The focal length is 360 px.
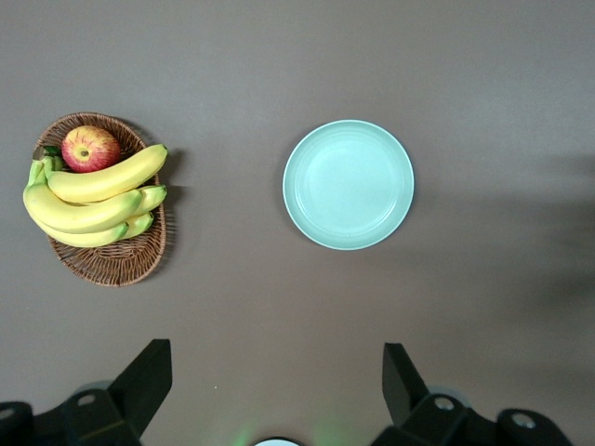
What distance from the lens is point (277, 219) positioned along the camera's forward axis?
589mm

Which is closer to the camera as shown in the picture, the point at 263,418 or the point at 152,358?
the point at 152,358

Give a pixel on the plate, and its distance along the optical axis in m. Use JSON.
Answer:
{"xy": [349, 184], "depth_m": 0.566}

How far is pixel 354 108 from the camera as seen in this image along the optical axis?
1.786 feet

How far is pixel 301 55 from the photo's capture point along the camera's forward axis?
53.1 centimetres

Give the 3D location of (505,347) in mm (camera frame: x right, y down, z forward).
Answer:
(352, 207, 615)

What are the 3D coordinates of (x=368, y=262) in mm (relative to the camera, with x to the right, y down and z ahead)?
(113, 59, 596)

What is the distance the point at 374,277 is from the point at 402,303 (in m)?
0.07

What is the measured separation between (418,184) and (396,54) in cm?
19.6

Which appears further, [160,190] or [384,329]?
[384,329]

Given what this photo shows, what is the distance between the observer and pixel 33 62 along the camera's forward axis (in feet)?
1.81

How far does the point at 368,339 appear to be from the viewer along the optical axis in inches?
24.61

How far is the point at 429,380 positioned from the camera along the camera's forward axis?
0.64m

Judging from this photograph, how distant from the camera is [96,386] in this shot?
67.8 cm

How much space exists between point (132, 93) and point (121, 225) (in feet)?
0.68

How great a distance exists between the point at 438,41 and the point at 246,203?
375mm

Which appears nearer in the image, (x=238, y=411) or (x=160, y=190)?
(x=160, y=190)

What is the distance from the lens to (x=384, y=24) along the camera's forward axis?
1.694 feet
